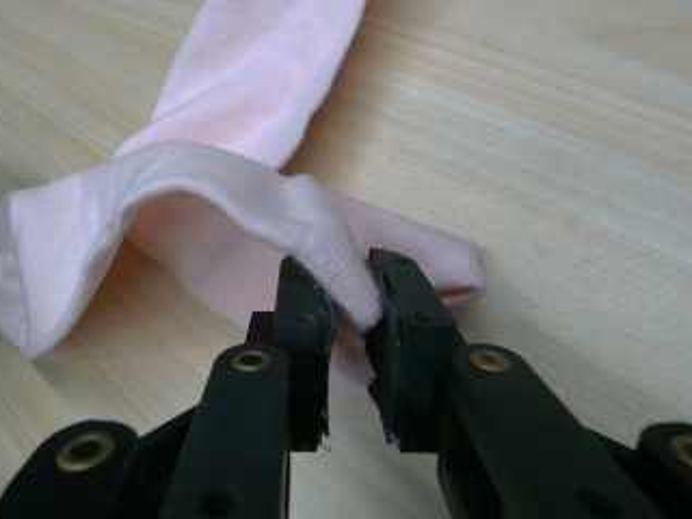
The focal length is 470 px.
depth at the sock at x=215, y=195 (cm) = 8.7
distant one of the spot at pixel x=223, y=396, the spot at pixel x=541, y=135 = spot at pixel x=541, y=135
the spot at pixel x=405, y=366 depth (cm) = 7.4
